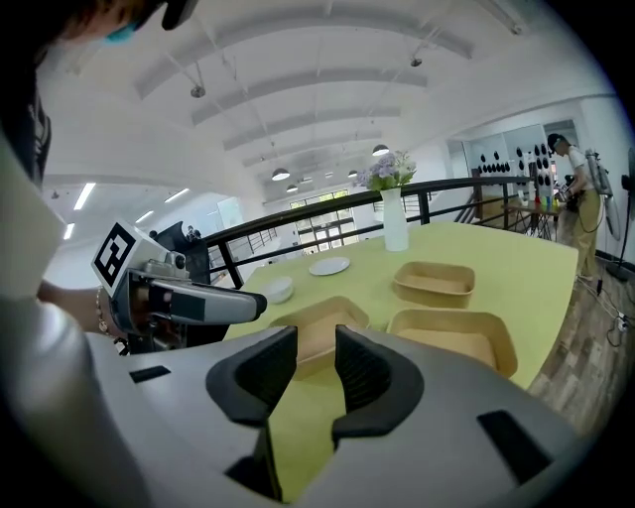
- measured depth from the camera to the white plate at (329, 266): 56cm.
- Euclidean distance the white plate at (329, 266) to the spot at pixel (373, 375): 50cm.
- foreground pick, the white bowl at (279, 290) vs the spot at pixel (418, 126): The white bowl at (279, 290).
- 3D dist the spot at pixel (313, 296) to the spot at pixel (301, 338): 15cm.
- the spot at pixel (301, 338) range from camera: 26cm.
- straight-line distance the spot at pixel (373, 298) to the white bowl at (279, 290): 25cm.
